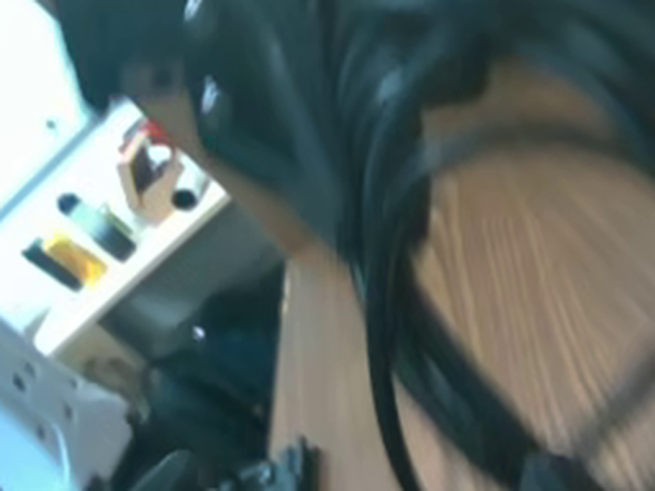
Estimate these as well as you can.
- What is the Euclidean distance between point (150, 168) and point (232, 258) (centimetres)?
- approx. 33.8 centimetres
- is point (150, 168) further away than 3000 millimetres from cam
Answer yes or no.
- no
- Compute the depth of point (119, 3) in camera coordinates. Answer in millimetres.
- approx. 170 millimetres
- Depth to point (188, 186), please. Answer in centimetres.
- approx. 219.1 centimetres
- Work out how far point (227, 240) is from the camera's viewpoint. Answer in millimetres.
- approx. 2199 millimetres
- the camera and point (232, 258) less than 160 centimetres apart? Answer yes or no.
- no
